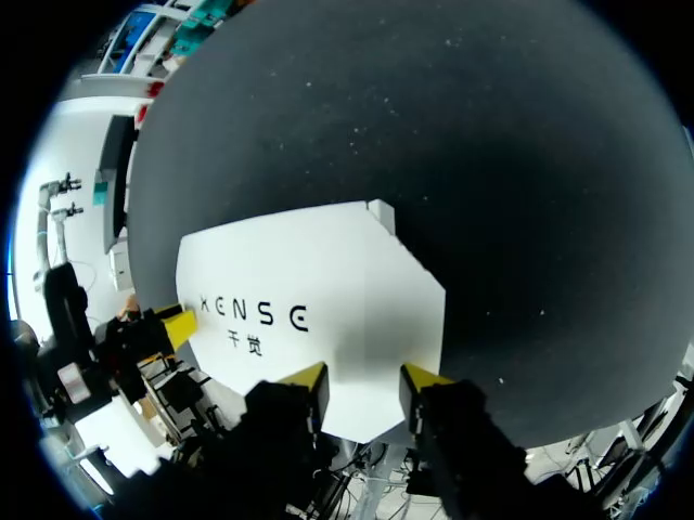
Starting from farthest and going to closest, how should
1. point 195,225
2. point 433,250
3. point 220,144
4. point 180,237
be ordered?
point 180,237
point 195,225
point 220,144
point 433,250

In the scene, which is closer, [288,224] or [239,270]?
[288,224]

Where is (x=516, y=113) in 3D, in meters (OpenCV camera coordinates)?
(0.101, -0.108, 0.093)

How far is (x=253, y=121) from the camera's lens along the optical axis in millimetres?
161

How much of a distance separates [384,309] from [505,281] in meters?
0.081

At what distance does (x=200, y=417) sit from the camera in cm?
226.8

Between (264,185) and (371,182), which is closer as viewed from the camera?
(371,182)

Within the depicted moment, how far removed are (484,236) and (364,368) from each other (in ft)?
0.341

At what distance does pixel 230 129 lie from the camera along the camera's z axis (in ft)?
0.568

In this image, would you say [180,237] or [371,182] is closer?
[371,182]

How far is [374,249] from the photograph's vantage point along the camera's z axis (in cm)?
10.5

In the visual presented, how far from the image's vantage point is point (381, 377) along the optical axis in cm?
11.7

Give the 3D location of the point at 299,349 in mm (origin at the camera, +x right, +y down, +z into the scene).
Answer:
(-39, 44, 130)

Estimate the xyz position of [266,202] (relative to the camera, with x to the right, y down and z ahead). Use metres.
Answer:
(-0.081, -0.064, 0.172)

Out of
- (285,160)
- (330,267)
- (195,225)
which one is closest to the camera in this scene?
(330,267)

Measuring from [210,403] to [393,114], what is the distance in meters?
3.218

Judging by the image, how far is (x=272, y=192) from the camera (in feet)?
0.549

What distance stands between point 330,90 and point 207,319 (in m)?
0.222

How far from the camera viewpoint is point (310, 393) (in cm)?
8.0

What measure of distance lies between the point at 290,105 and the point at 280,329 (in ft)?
0.594

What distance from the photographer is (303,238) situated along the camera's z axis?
0.384 ft

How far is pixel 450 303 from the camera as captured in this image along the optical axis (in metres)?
0.137

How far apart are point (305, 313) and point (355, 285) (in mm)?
35
